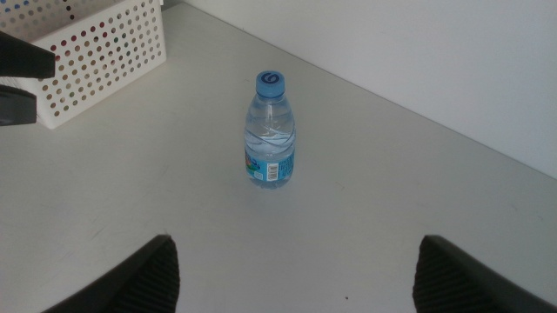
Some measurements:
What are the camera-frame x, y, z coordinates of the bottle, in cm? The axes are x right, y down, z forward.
(-0.9, -2.9, 44.7)
